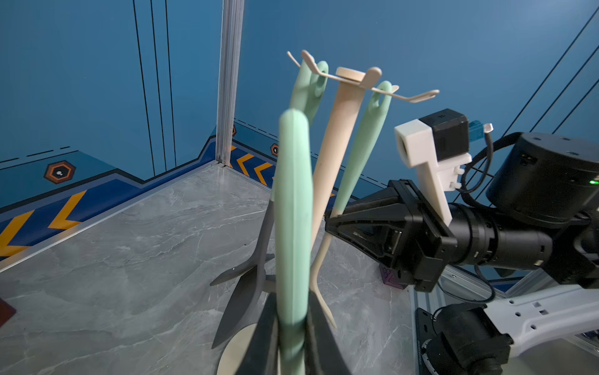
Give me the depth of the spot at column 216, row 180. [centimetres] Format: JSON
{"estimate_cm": 70.1}
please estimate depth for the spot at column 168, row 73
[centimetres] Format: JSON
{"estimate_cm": 53.7}
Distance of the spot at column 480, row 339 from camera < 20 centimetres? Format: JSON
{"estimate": false}
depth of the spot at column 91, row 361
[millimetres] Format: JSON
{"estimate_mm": 298}
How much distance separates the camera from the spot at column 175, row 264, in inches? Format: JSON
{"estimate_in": 17.3}
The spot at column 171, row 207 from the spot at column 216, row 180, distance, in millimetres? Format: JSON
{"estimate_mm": 171}
